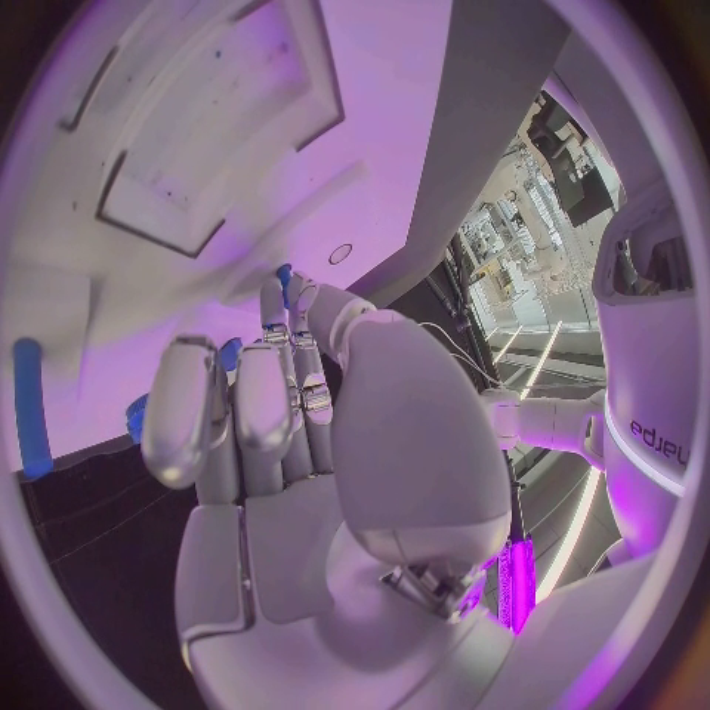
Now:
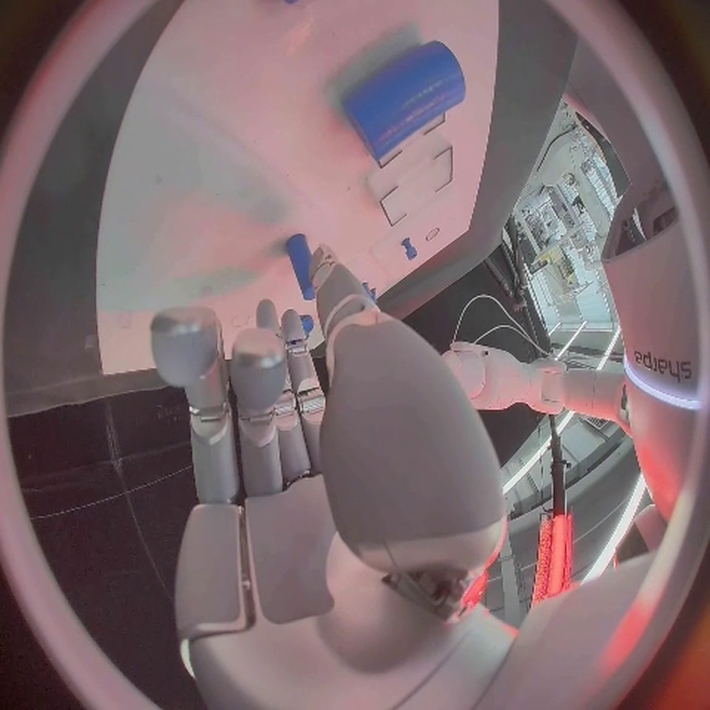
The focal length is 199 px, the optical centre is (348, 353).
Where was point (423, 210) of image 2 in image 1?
[309, 213]
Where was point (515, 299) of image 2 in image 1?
[458, 319]
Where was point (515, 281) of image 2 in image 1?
[459, 301]
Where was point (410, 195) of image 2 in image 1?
[213, 175]
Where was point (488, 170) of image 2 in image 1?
[440, 150]
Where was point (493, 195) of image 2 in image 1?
[442, 198]
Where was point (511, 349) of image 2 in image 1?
hidden
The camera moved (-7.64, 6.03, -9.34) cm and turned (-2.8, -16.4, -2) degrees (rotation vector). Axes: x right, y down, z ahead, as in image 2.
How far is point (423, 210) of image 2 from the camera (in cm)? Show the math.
Same point in image 1: (309, 213)
Lens distortion: too large to triangulate
Depth ≈ 19.6 cm
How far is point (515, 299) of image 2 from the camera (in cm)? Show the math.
Same point in image 1: (458, 319)
Lens distortion: too large to triangulate
Depth ≈ 59.4 cm
